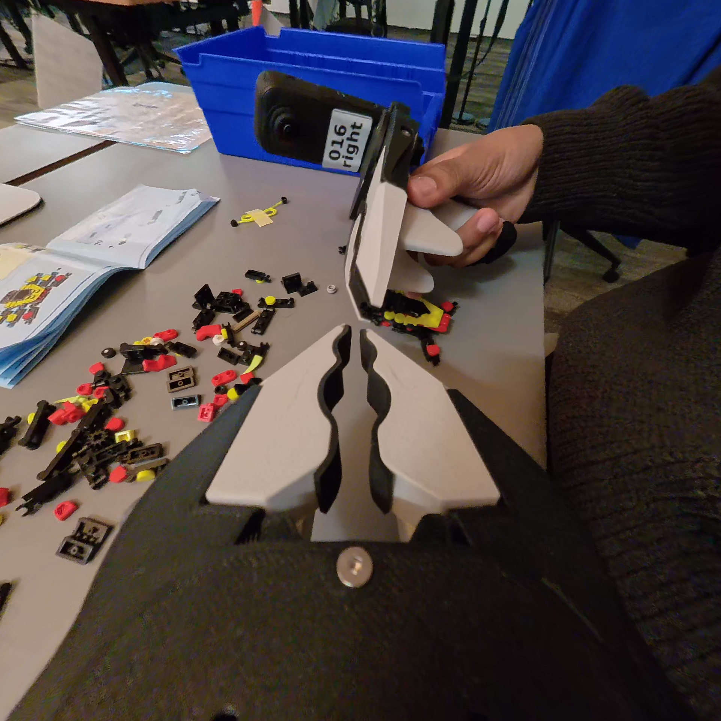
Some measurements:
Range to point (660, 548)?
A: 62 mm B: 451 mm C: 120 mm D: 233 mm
C
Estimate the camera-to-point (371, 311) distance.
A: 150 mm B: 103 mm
A
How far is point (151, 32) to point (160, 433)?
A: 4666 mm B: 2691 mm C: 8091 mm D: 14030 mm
B
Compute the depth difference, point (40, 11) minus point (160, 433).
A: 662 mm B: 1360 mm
B
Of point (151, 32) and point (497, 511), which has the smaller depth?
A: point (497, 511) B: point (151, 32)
A
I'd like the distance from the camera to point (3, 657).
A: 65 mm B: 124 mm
B
